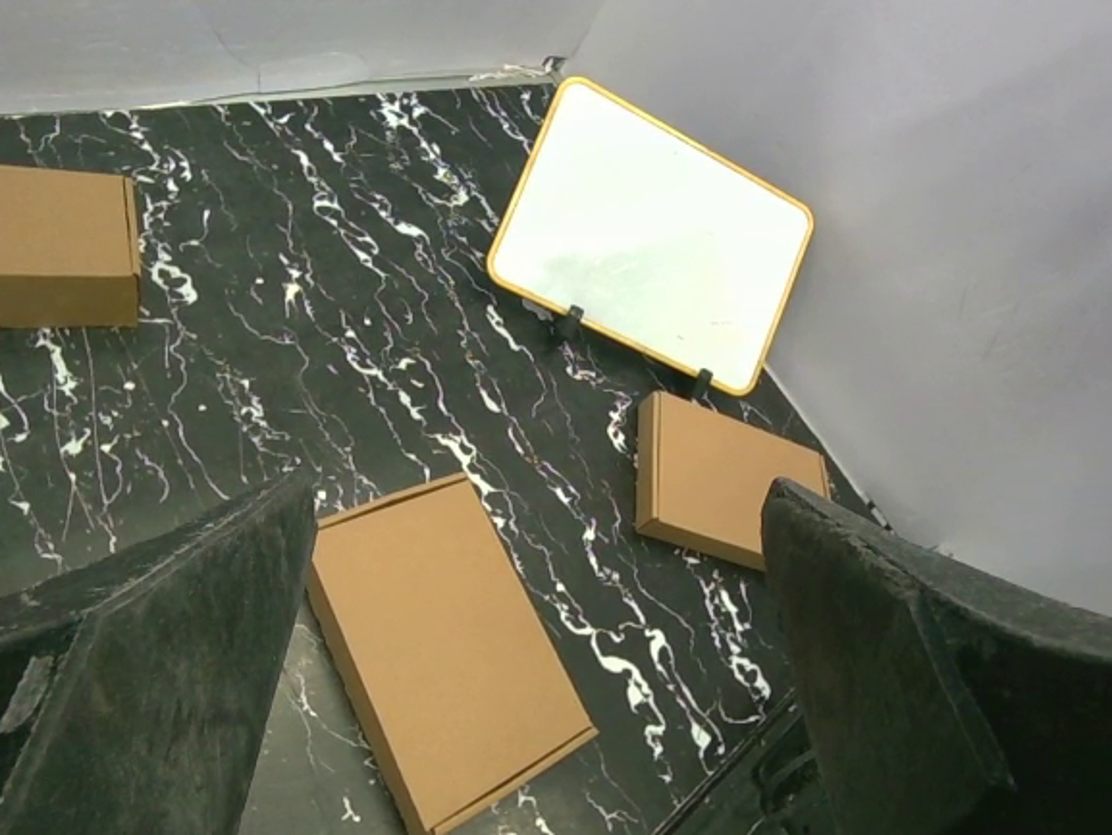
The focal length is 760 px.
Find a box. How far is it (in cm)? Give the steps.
Position in the image: (461, 691)
Endpoints: (365, 506), (507, 793)
Apparent span = sqrt((507 - 365)**2 + (793 - 506)**2) = 320 px
True span ~ 20.2 cm
Depth = focal length * true span / apparent span = 760 * 20.2 / 320 = 48.0 cm
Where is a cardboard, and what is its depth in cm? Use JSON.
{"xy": [708, 467], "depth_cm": 68.4}
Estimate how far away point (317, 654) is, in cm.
48.2
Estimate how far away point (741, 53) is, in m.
0.82
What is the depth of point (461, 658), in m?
0.49
